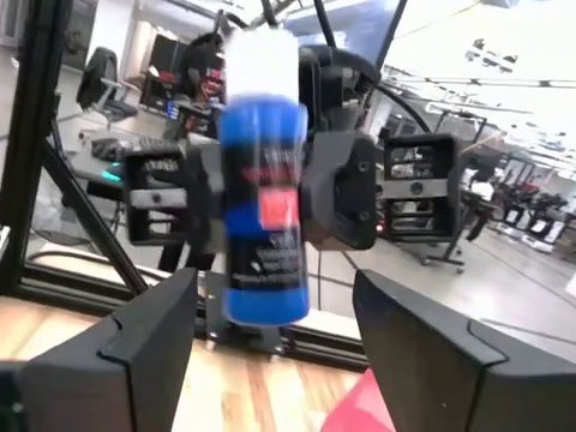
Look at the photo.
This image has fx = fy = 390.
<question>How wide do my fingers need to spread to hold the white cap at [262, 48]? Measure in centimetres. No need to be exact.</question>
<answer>About 3 cm</answer>
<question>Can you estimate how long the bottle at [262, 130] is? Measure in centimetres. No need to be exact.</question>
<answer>About 10 cm</answer>
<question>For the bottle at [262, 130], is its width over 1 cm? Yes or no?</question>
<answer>Yes</answer>
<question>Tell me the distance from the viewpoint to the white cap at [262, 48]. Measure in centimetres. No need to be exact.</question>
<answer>About 13 cm</answer>
